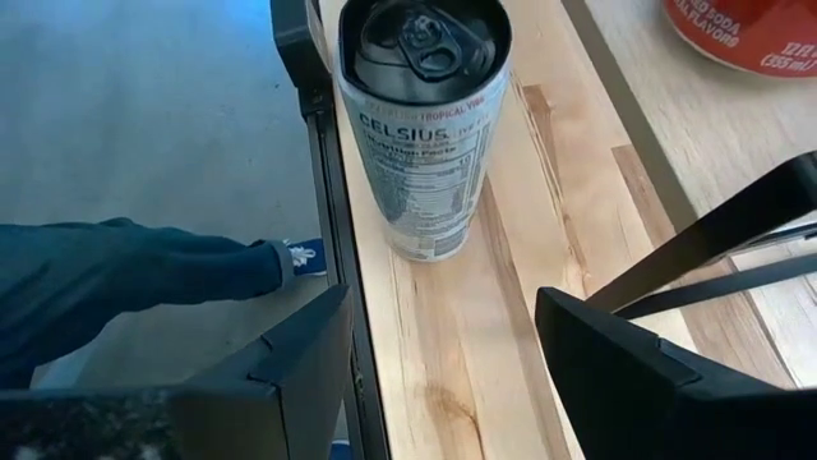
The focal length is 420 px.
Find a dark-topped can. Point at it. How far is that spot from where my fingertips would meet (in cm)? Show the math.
Where the fingertips would meet: pixel (456, 300), depth ≈ 10.9 cm
Dark-topped can: pixel (421, 63), depth ≈ 12.5 cm
Forward = object depth − fingertip depth = 12.5 − 10.9 = 1.6 cm
Right of the fingertips ≈ -0.9 cm
Down from the fingertips ≈ -6.9 cm
Total distance = √(forward² + right² + down²) = √(1.6² + (-0.9)² + (-6.9)²) = 7.1 cm
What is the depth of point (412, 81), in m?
0.12
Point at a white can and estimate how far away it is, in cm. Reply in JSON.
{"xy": [424, 141], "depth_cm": 13.2}
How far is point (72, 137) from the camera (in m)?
1.38
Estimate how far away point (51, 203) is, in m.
1.29
